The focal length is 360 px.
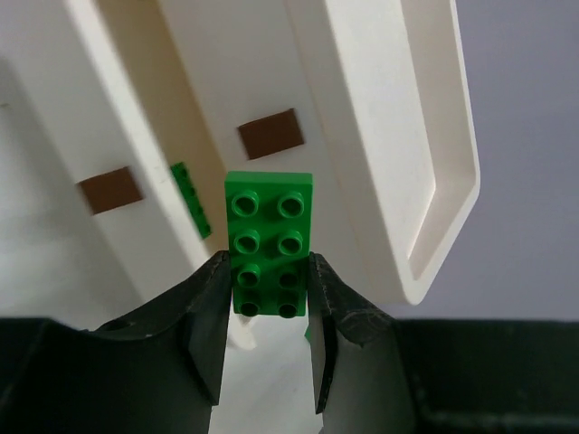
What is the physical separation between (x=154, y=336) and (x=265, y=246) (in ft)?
0.251

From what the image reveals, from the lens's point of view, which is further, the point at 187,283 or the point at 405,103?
the point at 405,103

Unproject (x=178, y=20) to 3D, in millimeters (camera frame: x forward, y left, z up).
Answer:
(200, 59, 114)

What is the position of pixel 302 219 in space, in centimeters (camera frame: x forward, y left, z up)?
(13.0, -0.7, 0.0)

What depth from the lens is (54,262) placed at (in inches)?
11.14

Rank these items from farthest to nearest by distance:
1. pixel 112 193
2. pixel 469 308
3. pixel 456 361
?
1. pixel 469 308
2. pixel 112 193
3. pixel 456 361

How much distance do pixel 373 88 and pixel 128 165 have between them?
0.500 feet

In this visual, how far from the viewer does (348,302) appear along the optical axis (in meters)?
0.091

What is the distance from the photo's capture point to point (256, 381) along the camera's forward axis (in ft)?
1.537

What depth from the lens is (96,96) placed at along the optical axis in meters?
0.181

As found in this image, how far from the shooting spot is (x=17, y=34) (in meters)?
0.190

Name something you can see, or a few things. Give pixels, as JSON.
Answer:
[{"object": "drawers", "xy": [163, 163]}]

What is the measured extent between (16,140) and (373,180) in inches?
10.48

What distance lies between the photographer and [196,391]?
89mm

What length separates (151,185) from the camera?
193mm

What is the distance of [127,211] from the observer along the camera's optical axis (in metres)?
0.217

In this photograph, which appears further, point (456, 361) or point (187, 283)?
point (187, 283)

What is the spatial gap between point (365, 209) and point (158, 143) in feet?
0.534
